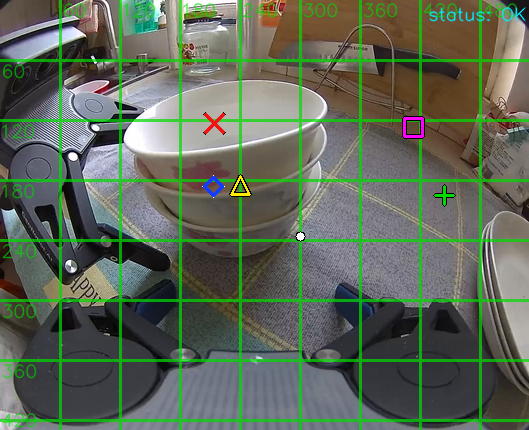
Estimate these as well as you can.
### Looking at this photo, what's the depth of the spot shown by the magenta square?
approximately 33.0 cm

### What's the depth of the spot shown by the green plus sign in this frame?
approximately 22.0 cm

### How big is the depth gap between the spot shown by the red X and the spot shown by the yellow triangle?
approximately 6.5 cm

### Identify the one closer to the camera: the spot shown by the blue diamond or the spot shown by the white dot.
the spot shown by the blue diamond

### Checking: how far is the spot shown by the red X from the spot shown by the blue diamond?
approximately 8.9 cm

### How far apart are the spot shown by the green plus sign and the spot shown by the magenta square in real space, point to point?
approximately 18.2 cm

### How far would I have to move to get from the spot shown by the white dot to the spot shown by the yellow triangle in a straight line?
approximately 9.4 cm

